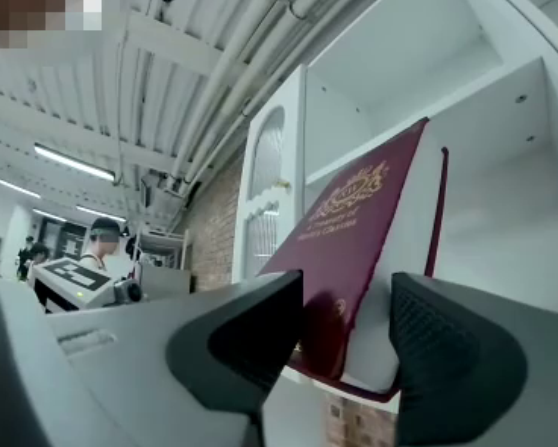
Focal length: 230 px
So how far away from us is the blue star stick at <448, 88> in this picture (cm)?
Not found.
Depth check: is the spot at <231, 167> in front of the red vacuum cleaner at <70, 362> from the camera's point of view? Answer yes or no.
No red vacuum cleaner visible.
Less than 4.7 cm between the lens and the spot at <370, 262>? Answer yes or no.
No.
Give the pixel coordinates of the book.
<358, 221>
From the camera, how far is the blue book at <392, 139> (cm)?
Not in view.
